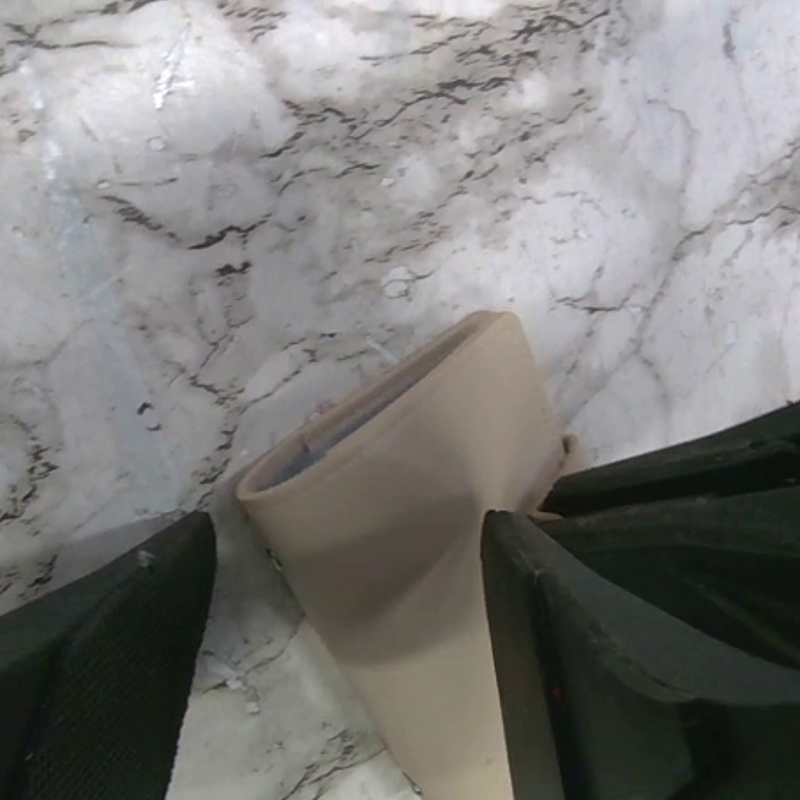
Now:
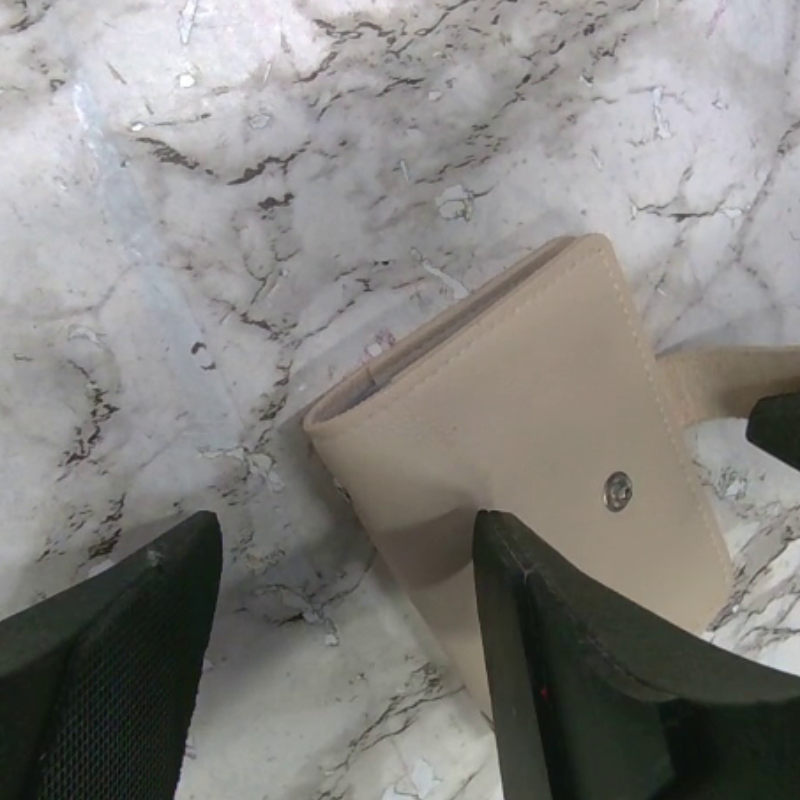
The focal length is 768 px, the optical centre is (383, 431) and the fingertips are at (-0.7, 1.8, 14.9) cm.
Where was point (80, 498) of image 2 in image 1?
[7, 560]
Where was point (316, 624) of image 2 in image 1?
[239, 691]
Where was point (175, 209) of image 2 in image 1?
[134, 268]
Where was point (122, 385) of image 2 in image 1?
[64, 443]
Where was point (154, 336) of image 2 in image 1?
[101, 394]
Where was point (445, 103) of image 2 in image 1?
[397, 190]
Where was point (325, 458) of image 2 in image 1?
[260, 525]
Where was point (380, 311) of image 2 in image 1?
[323, 382]
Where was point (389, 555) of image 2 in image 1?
[318, 619]
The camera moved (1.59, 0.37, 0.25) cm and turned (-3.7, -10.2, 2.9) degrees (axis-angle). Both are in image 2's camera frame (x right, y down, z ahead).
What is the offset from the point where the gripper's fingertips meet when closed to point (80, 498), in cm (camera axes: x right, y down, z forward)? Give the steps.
Match in image 1: (7, 560)
Lens distortion: small
With the camera's turn undone = (7, 560) rotated by (3.7, 10.2, -2.9) degrees = (172, 517)
Parallax in x = 172 - 80 = 92 px
Pixels from centre = 172 - 383 = -211 px
Depth = (focal length * move right - pixels from centre * move ahead) / parallax = (768 * 1.59 - (-211) * 0.25) / 92 = (1221.12 - (-52.75)) / 92 = 1273.87 / 92 = 13.8 cm
Right of the camera = (x - centre x) * depth / focal length = (80 - 383) * 13.8 / 768 = -5.4 cm
Down from the camera = (y - centre y) * depth / focal length = (498 - 431) * 13.8 / 768 = 1.2 cm
From the fingertips = (right, down, depth) - fingertips = (-5.4, 1.2, 13.8) - (-0.7, 1.8, 14.9) = (-4.7, -0.6, -1.1) cm
Is that point where the fingertips would close? maybe
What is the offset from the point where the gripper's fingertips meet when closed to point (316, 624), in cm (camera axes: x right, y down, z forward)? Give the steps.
Match in image 1: (239, 691)
Lens distortion: small
With the camera's turn undone = (239, 691) rotated by (3.7, 10.2, -2.9) degrees = (390, 636)
Parallax in x = 390 - 316 = 74 px
Pixels from centre = 390 - 383 = 7 px
Depth = (focal length * move right - pixels from centre * move ahead) / parallax = (768 * 1.59 - 7 * 0.25) / 74 = (1221.12 - 1.75) / 74 = 1219.37 / 74 = 16.5 cm
Right of the camera = (x - centre x) * depth / focal length = (316 - 383) * 16.5 / 768 = -1.4 cm
Down from the camera = (y - centre y) * depth / focal length = (624 - 431) * 16.5 / 768 = 4.1 cm
From the fingertips = (right, down, depth) - fingertips = (-1.4, 4.1, 16.5) - (-0.7, 1.8, 14.9) = (-0.7, 2.3, 1.6) cm
Is that point where the fingertips would close? no
